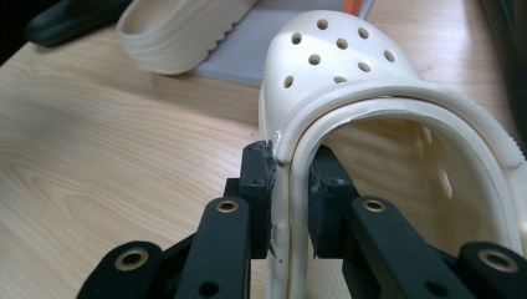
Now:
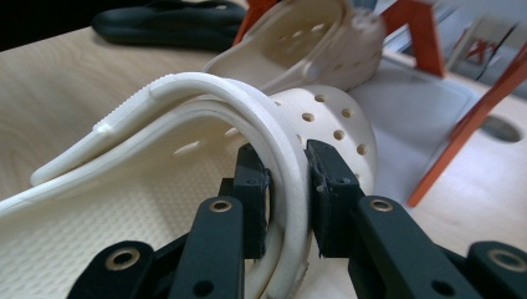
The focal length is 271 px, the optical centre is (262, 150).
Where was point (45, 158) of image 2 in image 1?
[36, 158]
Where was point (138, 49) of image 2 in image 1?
[77, 41]
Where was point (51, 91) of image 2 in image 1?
[20, 108]
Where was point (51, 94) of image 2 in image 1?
[21, 110]
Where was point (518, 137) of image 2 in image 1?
out of view
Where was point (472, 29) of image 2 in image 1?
out of view
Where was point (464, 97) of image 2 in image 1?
out of view
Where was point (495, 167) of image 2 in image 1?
out of view
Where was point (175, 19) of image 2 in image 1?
out of view
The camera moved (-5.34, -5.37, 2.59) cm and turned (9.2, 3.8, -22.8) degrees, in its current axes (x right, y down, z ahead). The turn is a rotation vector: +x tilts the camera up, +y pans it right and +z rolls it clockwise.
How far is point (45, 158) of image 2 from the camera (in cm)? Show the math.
In image 1: (36, 158)
Lens distortion: small
Without the rotation = (36, 158) rotated by (-9.2, -3.8, 22.8) degrees = (13, 105)
Parallax in y = 105 − 158 = -53 px
Pixels from centre = 105 − 150 = -45 px
Depth = (focal length × move down − pixels from centre × move ahead) ÷ parallax = (271 × (-5.37) − (-45) × 2.59) ÷ (-53) = (-1455.27 − (-116.55)) ÷ (-53) = -1338.72 ÷ (-53) = 25.3 cm
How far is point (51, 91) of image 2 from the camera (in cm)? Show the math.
In image 1: (20, 108)
Lens distortion: small
Without the rotation = (20, 108) rotated by (-9.2, -3.8, 22.8) degrees = (25, 54)
Parallax in y = 54 − 91 = -37 px
Pixels from centre = 54 − 150 = -96 px
Depth = (focal length × move down − pixels from centre × move ahead) ÷ parallax = (271 × (-5.37) − (-96) × 2.59) ÷ (-37) = (-1455.27 − (-248.64)) ÷ (-37) = -1206.63 ÷ (-37) = 32.6 cm
